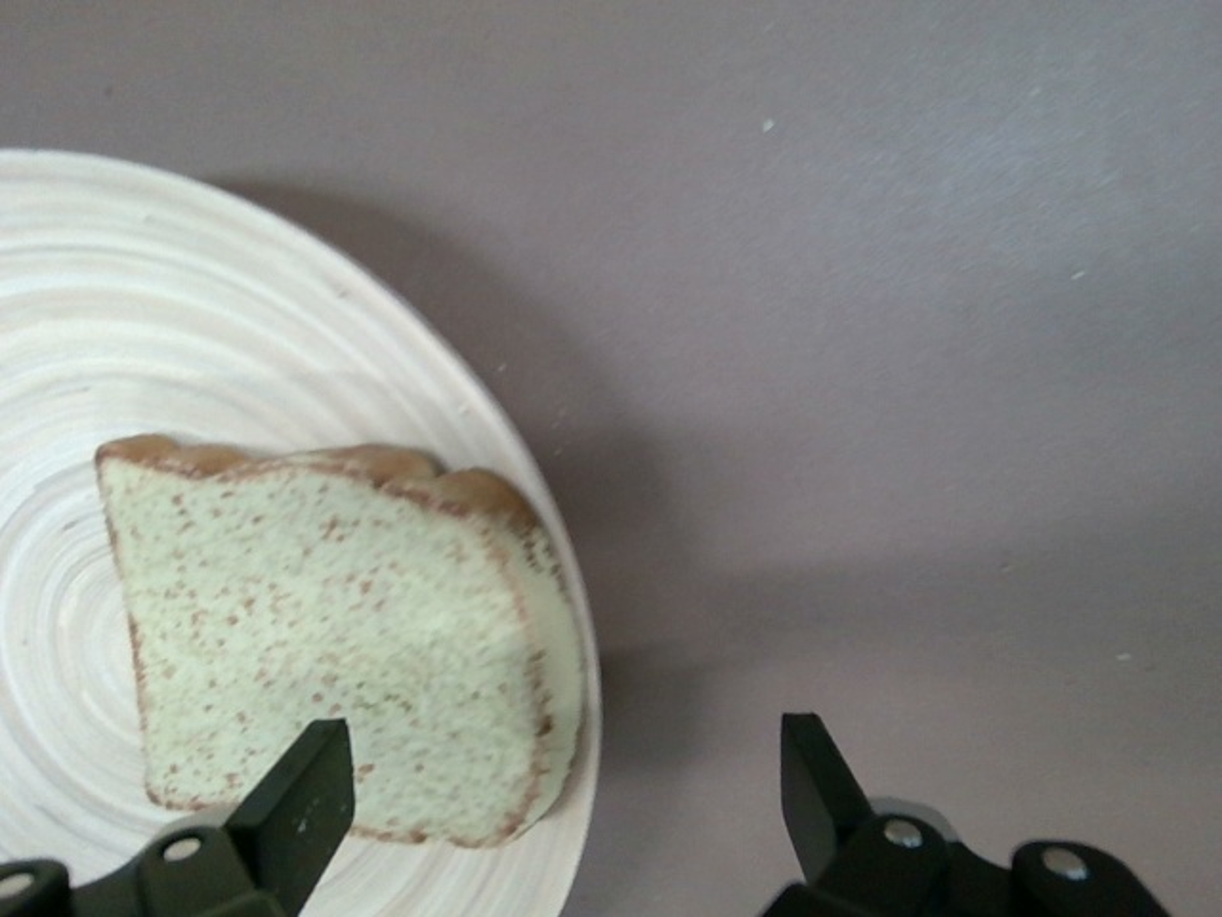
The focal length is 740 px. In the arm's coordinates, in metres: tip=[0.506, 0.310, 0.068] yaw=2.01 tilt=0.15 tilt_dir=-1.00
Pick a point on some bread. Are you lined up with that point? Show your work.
Bread: at (358, 583)
Going straight down, the gripper lands at: (594, 664)
Offset right in the picture ≈ -0.061 m
Offset up in the picture ≈ 0.024 m
Picture right, in the arm's axes = (cos(yaw), sin(yaw)) = (cos(2.01), sin(2.01)) = (-0.425, 0.905)
Picture up, in the arm's axes = (-sin(yaw), cos(yaw)) = (-0.905, -0.425)
Move = offset right × picture right + offset up × picture up = -0.061 × (-0.425, 0.905) + 0.024 × (-0.905, -0.425) = (0.004, -0.065) m
Goal = tip + move = (0.506, 0.310) + (0.004, -0.065) = (0.510, 0.245) m
Length of the move = √(0.004² + (-0.065)²) = 0.065 m
Lined up (within 0.02 m)? 0.065 ≥ 0.02, so no
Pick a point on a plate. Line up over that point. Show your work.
Plate: at (167, 306)
Going straight down, the gripper lands at: (594, 664)
Offset right in the picture ≈ -0.122 m
Offset up in the picture ≈ 0.098 m
Picture right, in the arm's axes = (cos(yaw), sin(yaw)) = (cos(2.01), sin(2.01)) = (-0.425, 0.905)
Picture up, in the arm's axes = (-sin(yaw), cos(yaw)) = (-0.905, -0.425)
Move = offset right × picture right + offset up × picture up = -0.122 × (-0.425, 0.905) + 0.098 × (-0.905, -0.425) = (-0.037, -0.152) m
Goal = tip + move = (0.506, 0.310) + (-0.037, -0.152) = (0.469, 0.158) m
Length of the move = √((-0.037)² + (-0.152)²) = 0.156 m
Already lined up (within 0.02 m)? 0.156 ≥ 0.02, so no
